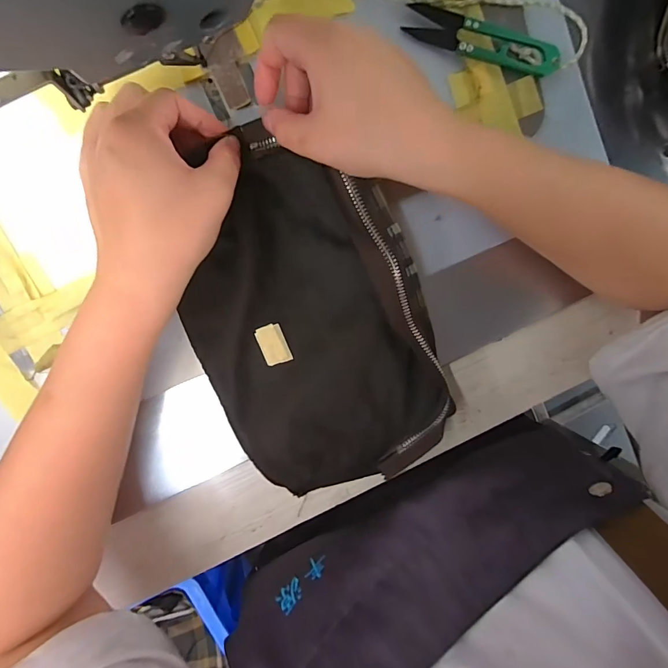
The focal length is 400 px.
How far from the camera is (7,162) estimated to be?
0.831 feet

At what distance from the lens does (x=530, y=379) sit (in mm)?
324

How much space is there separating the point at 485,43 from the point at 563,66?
0.184 feet

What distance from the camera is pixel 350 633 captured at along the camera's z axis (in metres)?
0.21

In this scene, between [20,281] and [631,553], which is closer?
[631,553]

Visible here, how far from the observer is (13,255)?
256 mm

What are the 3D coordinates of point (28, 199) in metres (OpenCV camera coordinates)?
(-0.199, -0.088, 0.258)

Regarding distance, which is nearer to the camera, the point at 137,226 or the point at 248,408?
the point at 137,226

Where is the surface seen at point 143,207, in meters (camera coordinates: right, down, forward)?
(-0.097, -0.064, 0.202)

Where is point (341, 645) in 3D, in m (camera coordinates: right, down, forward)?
(0.004, 0.163, 0.208)

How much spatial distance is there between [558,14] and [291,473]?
0.37 meters

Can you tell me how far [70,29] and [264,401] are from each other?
211mm

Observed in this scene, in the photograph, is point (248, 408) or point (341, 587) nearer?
point (341, 587)

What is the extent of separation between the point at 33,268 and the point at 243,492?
21.3cm

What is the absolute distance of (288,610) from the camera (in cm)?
23.9

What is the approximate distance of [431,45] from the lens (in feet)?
0.88

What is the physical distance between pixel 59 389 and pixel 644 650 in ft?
0.98

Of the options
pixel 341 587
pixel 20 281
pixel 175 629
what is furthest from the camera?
pixel 175 629

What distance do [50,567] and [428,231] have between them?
30.5 cm

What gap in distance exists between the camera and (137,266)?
0.20 metres

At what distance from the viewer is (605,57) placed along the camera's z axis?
12.43 inches

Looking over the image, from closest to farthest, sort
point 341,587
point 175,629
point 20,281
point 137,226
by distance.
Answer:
point 137,226 → point 341,587 → point 20,281 → point 175,629

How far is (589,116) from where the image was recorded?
0.29m
